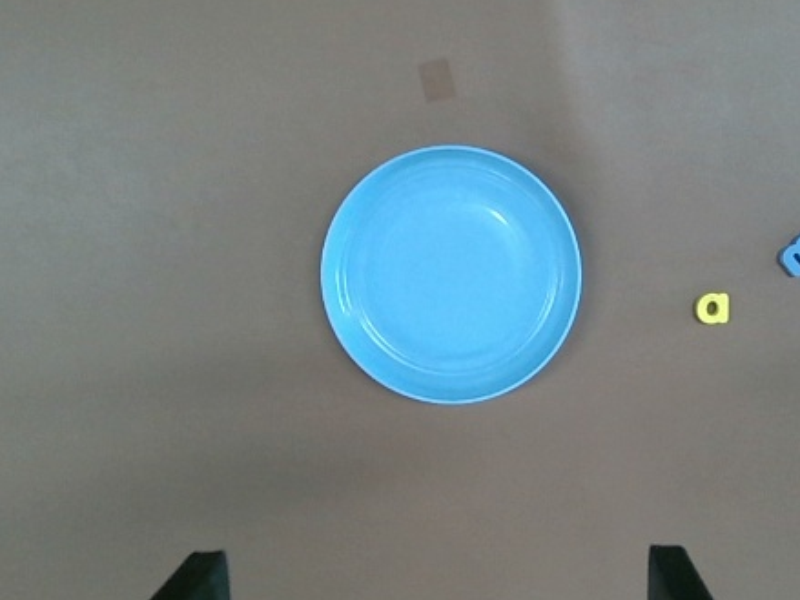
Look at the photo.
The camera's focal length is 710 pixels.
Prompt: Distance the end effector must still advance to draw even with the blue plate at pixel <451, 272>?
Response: 15.6 inches

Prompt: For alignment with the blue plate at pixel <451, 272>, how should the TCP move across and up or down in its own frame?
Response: 0.7 inches left, 1.8 inches up

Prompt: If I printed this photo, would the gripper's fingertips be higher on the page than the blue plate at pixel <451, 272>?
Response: no

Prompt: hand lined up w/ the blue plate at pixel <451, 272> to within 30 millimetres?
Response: no

